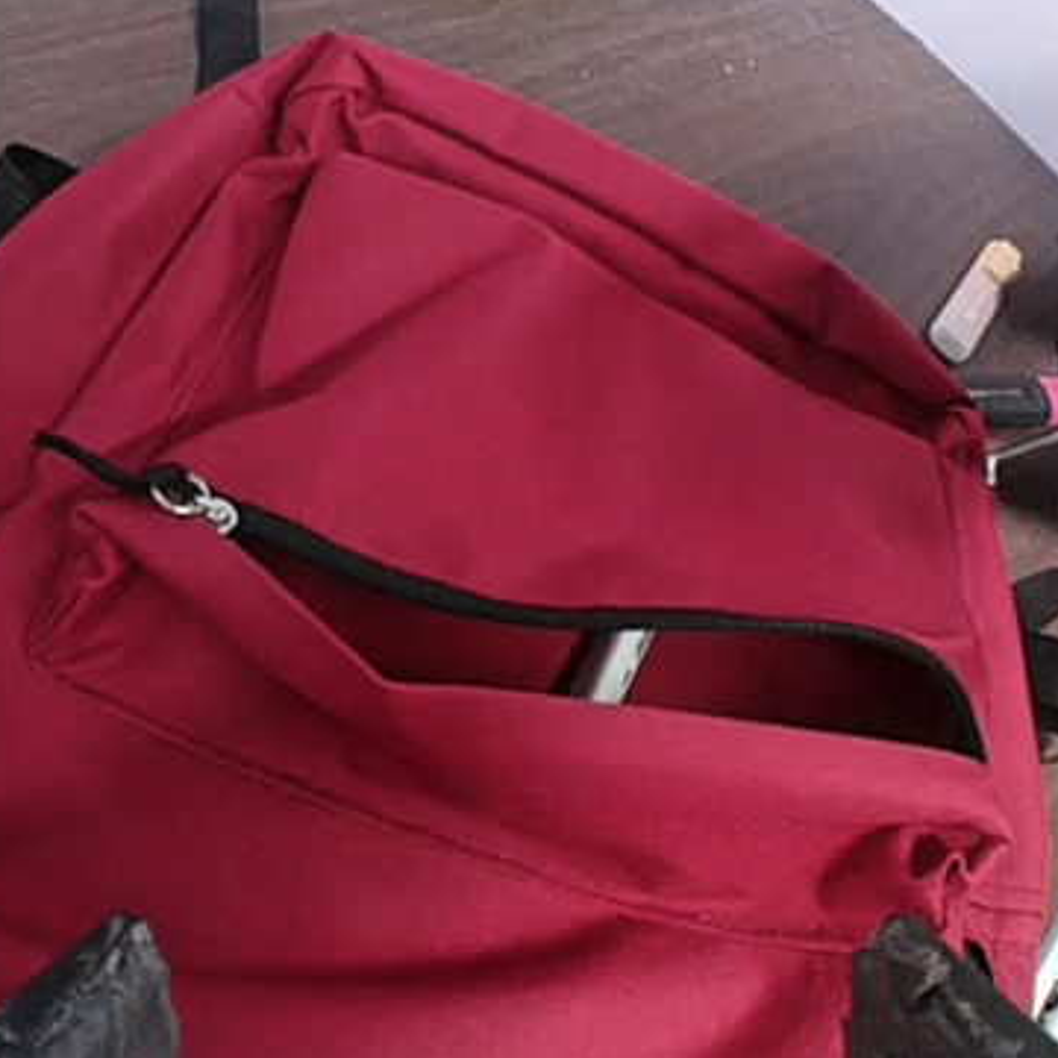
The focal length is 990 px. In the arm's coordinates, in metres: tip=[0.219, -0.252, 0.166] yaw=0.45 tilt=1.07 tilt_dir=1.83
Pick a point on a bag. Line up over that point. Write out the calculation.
Bag: pixel (421, 392)
Spot straight below the gripper: (346, 1017)
Gap right in the image ≈ 0.006 m
Gap up in the image ≈ 0.147 m
Image right, in the arm's axes = (cos(yaw), sin(yaw)) = (cos(0.45), sin(0.45)) = (0.900, 0.435)
Image up, in the arm's axes = (-sin(yaw), cos(yaw)) = (-0.435, 0.900)
Move = gap right × image right + gap up × image up = 0.006 × (0.900, 0.435) + 0.147 × (-0.435, 0.900) = (-0.059, 0.135) m
New position = tip + move = (0.219, -0.252) + (-0.059, 0.135) = (0.160, -0.117) m
Distance to move = √((-0.059)² + 0.135²) = 0.147 m
Lined up to begin with (within 0.02 m)? 0.147 ≥ 0.02, so no
